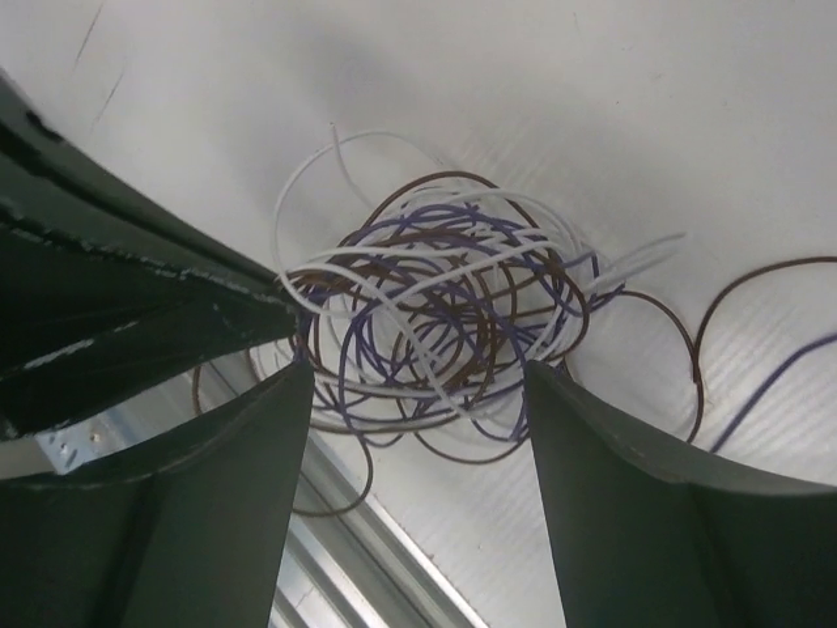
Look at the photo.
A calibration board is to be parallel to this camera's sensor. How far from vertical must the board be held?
About 68 deg

